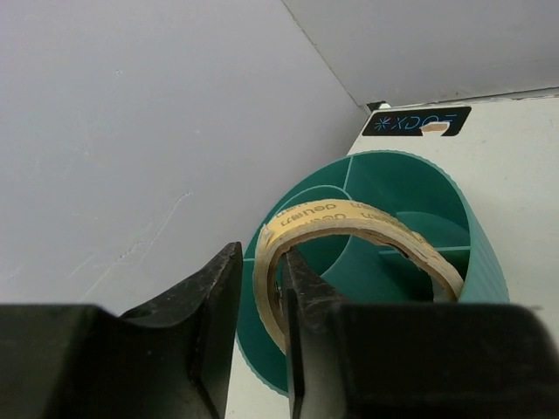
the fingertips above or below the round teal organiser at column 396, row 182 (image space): Below.
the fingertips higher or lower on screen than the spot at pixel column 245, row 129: Lower.
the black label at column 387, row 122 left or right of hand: Right.
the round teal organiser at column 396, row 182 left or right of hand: Right.
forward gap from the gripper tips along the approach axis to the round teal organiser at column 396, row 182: 78 mm.
